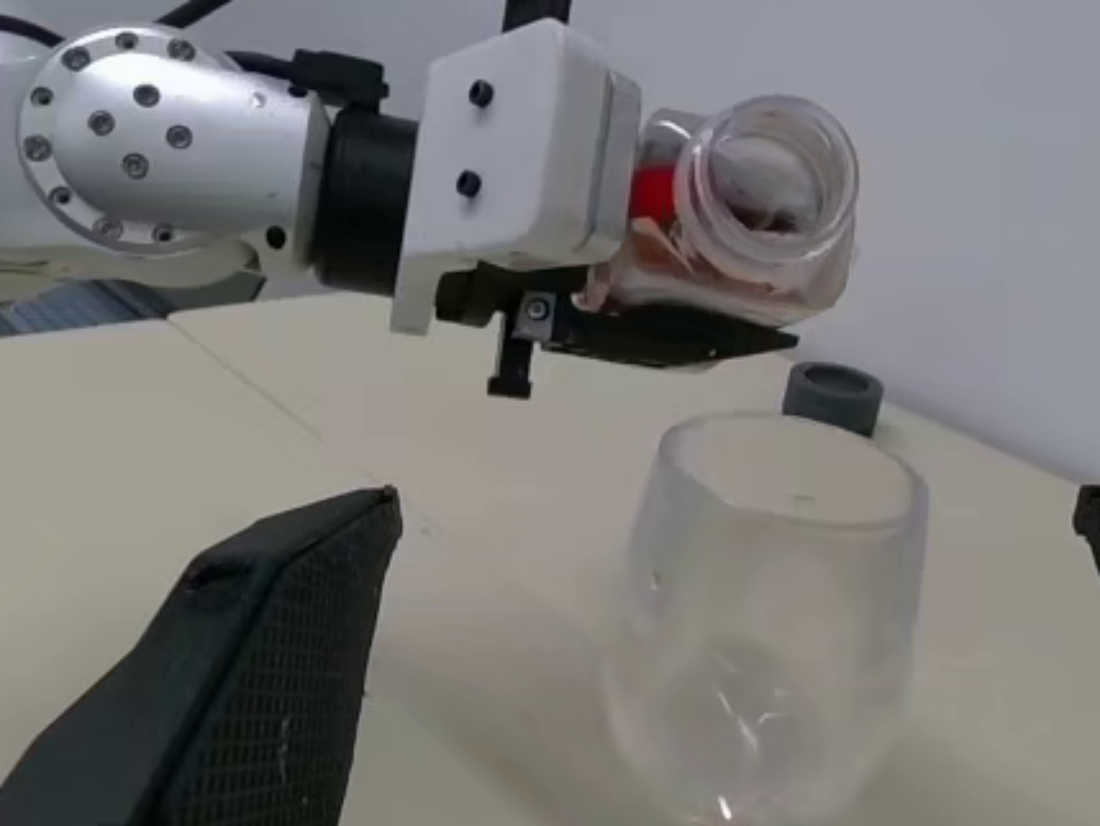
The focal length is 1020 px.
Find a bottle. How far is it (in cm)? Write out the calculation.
Pixel: (744, 193)
Edge pixels: (714, 309), (732, 107)
Span in pixels = √((732 − 714)² + (309 − 107)²) = 203 px
Real span ≈ 4.5 cm
Depth = focal length × real span / span in pixels = 1020 × 4.5 / 203 = 22.6 cm
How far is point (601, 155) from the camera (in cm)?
20.4
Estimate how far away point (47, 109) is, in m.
0.221
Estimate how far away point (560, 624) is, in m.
0.432
